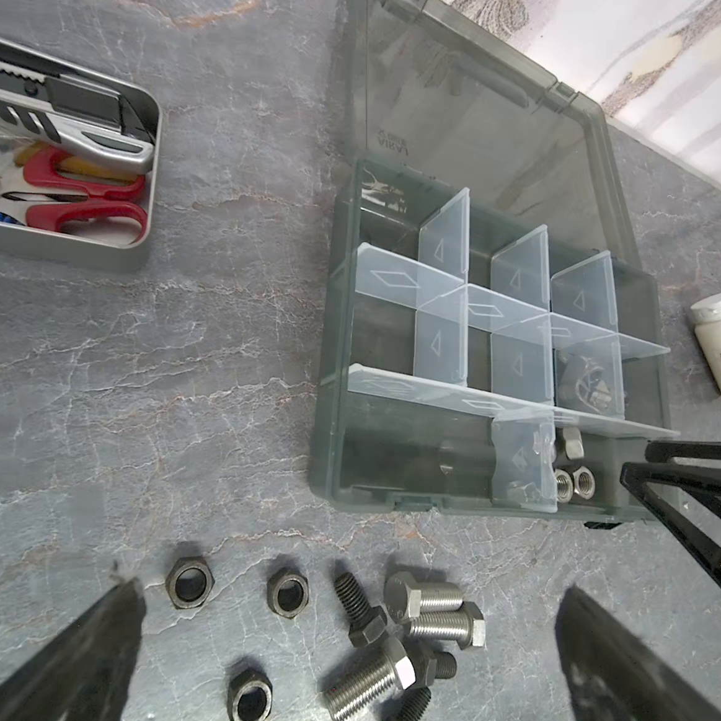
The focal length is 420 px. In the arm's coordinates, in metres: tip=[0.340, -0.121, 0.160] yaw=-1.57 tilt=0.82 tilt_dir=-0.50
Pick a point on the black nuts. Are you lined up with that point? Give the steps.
Black nuts: pixel (191, 584)
Where the gripper would land, going straight down: (219, 526)
Gap right in the picture ≈ -0.013 m
Gap up in the picture ≈ -0.025 m
Picture right, in the arm's axes = (cos(yaw), sin(yaw)) = (cos(-1.57), sin(-1.57)) = (0.001, -1.000)
Picture up, in the arm's axes = (-sin(yaw), cos(yaw)) = (1.000, 0.001)
Move = gap right × picture right + gap up × picture up = -0.013 × (0.001, -1.000) + (-0.025) × (1.000, 0.001) = (-0.025, 0.013) m
Goal = tip + move = (0.340, -0.121) + (-0.025, 0.013) = (0.315, -0.108) m
Distance to move = √((-0.025)² + 0.013²) = 0.028 m
Lined up (within 0.02 m)? 0.028 ≥ 0.02, so no
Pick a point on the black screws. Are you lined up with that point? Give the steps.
Black screws: pixel (358, 605)
Where the gripper would land, going straight down: (219, 526)
Gap right in the picture ≈ 0.076 m
Gap up in the picture ≈ -0.042 m
Picture right, in the arm's axes = (cos(yaw), sin(yaw)) = (cos(-1.57), sin(-1.57)) = (0.001, -1.000)
Picture up, in the arm's axes = (-sin(yaw), cos(yaw)) = (1.000, 0.001)
Move = gap right × picture right + gap up × picture up = 0.076 × (0.001, -1.000) + (-0.042) × (1.000, 0.001) = (-0.042, -0.076) m
Goal = tip + move = (0.340, -0.121) + (-0.042, -0.076) = (0.298, -0.197) m
Distance to move = √((-0.042)² + (-0.076)²) = 0.087 m
Lined up (within 0.02 m)? 0.087 ≥ 0.02, so no
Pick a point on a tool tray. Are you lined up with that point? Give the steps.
Tool tray: pixel (100, 254)
Where the gripper would land, going straight down: (219, 526)
Gap right in the picture ≈ -0.069 m
Gap up in the picture ≈ 0.125 m
Picture right, in the arm's axes = (cos(yaw), sin(yaw)) = (cos(-1.57), sin(-1.57)) = (0.001, -1.000)
Picture up, in the arm's axes = (-sin(yaw), cos(yaw)) = (1.000, 0.001)
Move = gap right × picture right + gap up × picture up = -0.069 × (0.001, -1.000) + 0.125 × (1.000, 0.001) = (0.125, 0.069) m
Goal = tip + move = (0.340, -0.121) + (0.125, 0.069) = (0.465, -0.052) m
Distance to move = √(0.125² + 0.069²) = 0.143 m
Lined up (within 0.02 m)? 0.143 ≥ 0.02, so no
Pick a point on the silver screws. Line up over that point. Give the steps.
Silver screws: pixel (428, 602)
Where the gripper would land, going straight down: (219, 526)
Gap right in the picture ≈ 0.123 m
Gap up in the picture ≈ -0.046 m
Picture right, in the arm's axes = (cos(yaw), sin(yaw)) = (cos(-1.57), sin(-1.57)) = (0.001, -1.000)
Picture up, in the arm's axes = (-sin(yaw), cos(yaw)) = (1.000, 0.001)
Move = gap right × picture right + gap up × picture up = 0.123 × (0.001, -1.000) + (-0.046) × (1.000, 0.001) = (-0.046, -0.123) m
Goal = tip + move = (0.340, -0.121) + (-0.046, -0.123) = (0.294, -0.244) m
Distance to move = √((-0.046)² + (-0.123)²) = 0.131 m
Lined up to begin with (within 0.02 m)? 0.131 ≥ 0.02, so no
